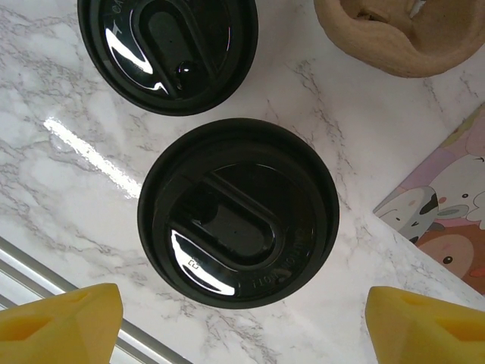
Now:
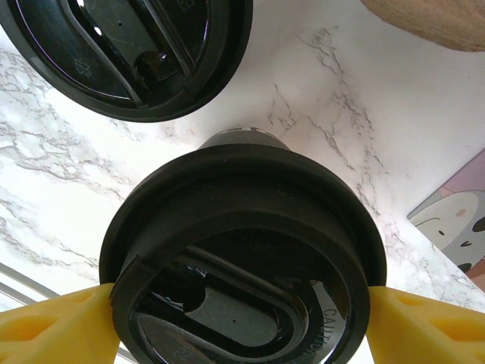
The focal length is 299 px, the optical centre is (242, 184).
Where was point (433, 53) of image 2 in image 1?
[385, 82]
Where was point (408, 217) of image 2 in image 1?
[374, 211]
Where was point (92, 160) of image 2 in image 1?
[114, 155]
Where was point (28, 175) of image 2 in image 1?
[57, 166]
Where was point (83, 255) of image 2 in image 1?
[95, 241]
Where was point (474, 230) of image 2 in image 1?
[420, 213]
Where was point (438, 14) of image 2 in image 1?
[380, 50]
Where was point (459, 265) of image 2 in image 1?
[410, 239]
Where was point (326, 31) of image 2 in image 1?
[306, 62]
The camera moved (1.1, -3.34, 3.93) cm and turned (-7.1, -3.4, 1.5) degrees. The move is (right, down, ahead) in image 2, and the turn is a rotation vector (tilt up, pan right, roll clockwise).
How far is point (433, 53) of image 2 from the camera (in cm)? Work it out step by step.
In image 1: (385, 82)
Lens distortion: small
Without the rotation = (385, 82) rotated by (7.1, 3.4, -1.5) degrees = (413, 30)
Shift in y = 30 − 53 = -23 px
Pixels from centre = 30 − 184 = -154 px
Depth = (focal length × move down − pixels from centre × move ahead) / shift = (299 × (-3.34) − (-154) × 3.93) / (-23) = (-998.66 − (-605.22)) / (-23) = -393.44 / (-23) = 17.1 cm
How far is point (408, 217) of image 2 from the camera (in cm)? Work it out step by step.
In image 1: (374, 211)
Lens distortion: small
Without the rotation = (374, 211) rotated by (7.1, 3.4, -1.5) degrees = (396, 170)
Shift in y = 170 − 217 = -47 px
Pixels from centre = 170 − 184 = -14 px
Depth = (focal length × move down − pixels from centre × move ahead) / shift = (299 × (-3.34) − (-14) × 3.93) / (-47) = (-998.66 − (-55.02)) / (-47) = -943.64 / (-47) = 20.1 cm
